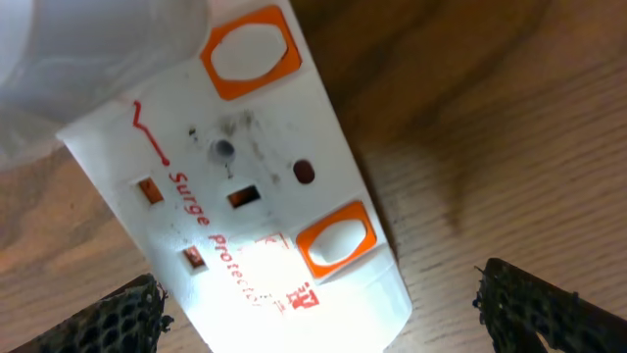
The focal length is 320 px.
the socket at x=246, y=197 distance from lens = 8.2 cm
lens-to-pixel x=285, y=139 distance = 7.9 cm
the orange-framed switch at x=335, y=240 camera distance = 8.8 cm
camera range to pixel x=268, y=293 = 9.1 cm
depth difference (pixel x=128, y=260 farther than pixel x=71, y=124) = 4.2 cm
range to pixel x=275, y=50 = 7.4 cm
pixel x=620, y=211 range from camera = 11.0 cm
